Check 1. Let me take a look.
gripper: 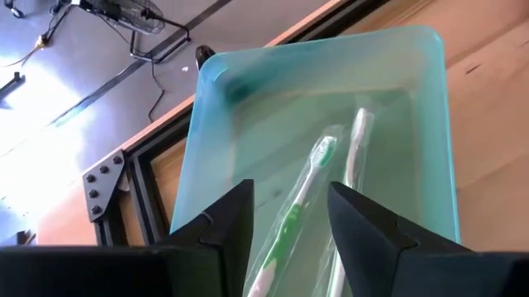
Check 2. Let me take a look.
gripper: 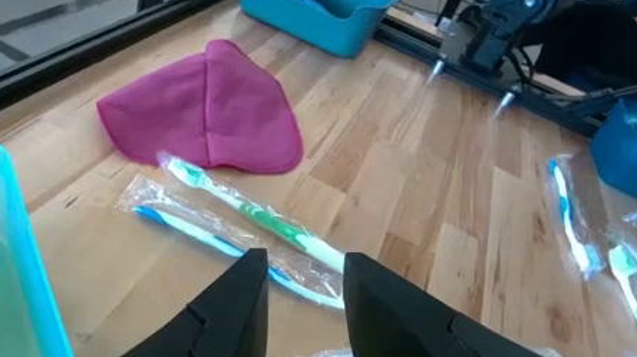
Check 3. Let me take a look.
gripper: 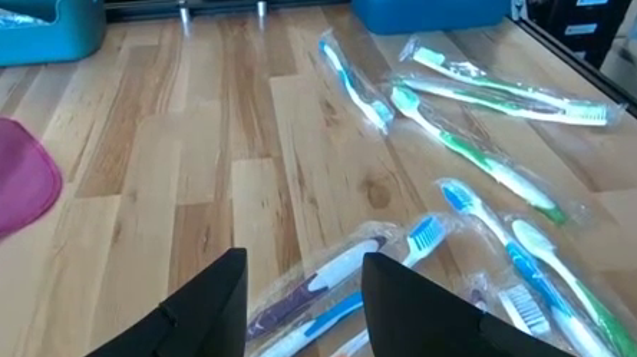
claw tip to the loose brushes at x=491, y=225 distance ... 25 cm
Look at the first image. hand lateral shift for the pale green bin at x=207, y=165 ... 7 cm left
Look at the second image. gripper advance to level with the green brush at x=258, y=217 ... 23 cm
